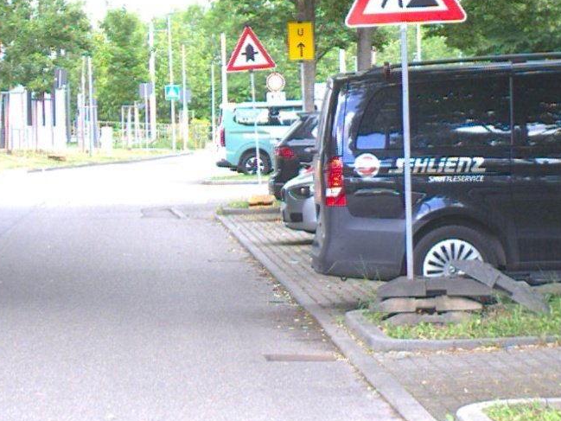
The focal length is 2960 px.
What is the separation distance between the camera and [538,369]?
1723cm

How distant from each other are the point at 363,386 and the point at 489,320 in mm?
3082

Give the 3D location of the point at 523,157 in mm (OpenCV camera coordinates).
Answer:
(1831, -395, 22438)

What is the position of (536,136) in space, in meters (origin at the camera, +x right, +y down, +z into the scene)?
(1.92, -0.55, 22.28)

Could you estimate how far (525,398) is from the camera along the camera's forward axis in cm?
1570

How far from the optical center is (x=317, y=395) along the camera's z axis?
16.6m

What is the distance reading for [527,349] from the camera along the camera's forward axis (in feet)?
60.9

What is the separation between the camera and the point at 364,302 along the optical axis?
23538 mm

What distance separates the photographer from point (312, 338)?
20.4 m

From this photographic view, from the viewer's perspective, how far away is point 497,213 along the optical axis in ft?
73.8

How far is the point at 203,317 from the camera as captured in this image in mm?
22689

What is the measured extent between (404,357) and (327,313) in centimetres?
455

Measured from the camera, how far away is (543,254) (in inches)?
882

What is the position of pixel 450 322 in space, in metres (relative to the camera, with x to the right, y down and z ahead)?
(1.16, 0.75, 20.13)
